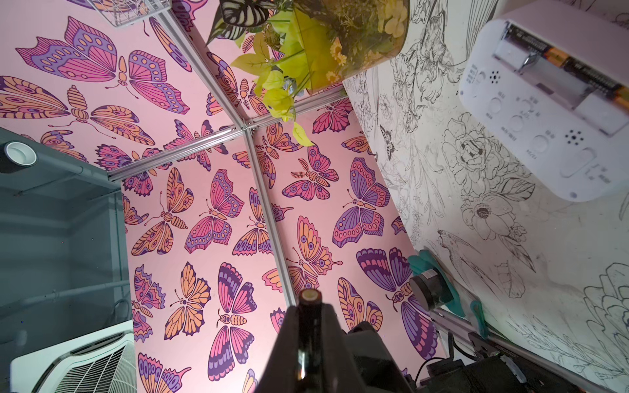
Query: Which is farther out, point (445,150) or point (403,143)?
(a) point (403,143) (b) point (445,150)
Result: (a) point (403,143)
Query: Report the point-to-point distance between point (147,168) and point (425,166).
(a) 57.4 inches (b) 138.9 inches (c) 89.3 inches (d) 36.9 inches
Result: (d) 36.9 inches
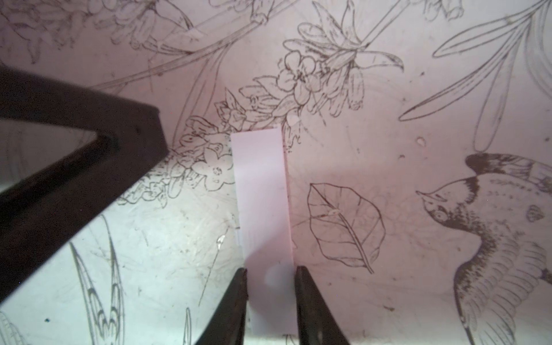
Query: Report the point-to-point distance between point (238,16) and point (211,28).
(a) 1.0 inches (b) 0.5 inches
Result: (b) 0.5 inches
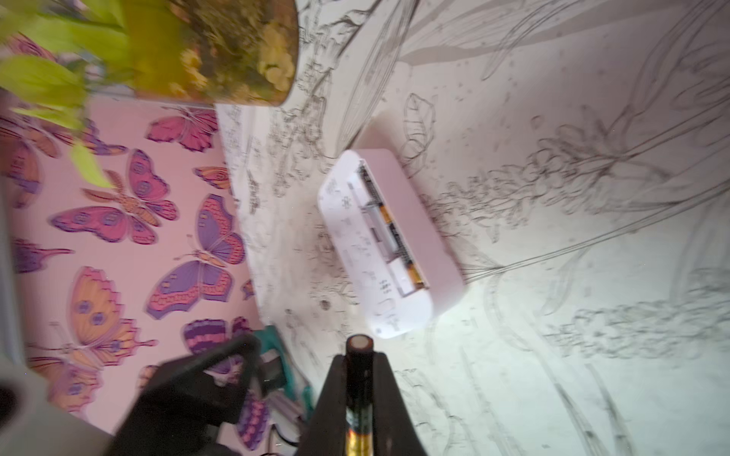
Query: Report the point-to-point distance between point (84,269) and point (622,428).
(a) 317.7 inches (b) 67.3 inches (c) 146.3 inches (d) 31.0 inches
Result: (d) 31.0 inches
